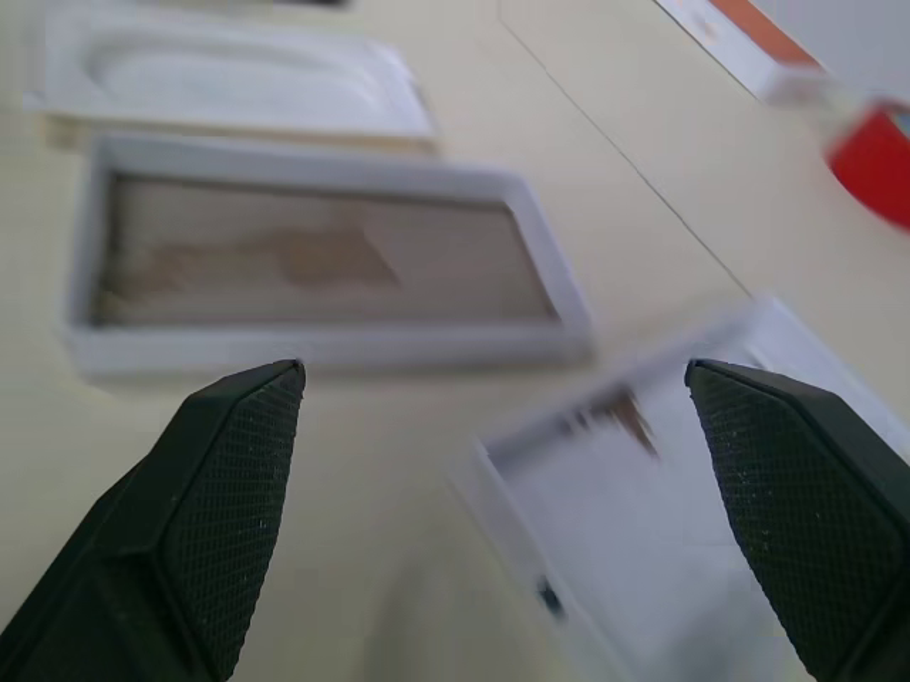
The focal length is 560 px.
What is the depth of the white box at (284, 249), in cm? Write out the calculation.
Actual size ≈ 20.5 cm
Edges: (74, 255), (555, 243)
Size in the image = √((555 - 74)² + (255 - 243)²) = 481 px
Distance = focal length · actual size / size in the image = 560 · 20.5 / 481 = 23.9 cm
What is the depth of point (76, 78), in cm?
24.7
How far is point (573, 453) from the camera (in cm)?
20.8
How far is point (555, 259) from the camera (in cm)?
27.5
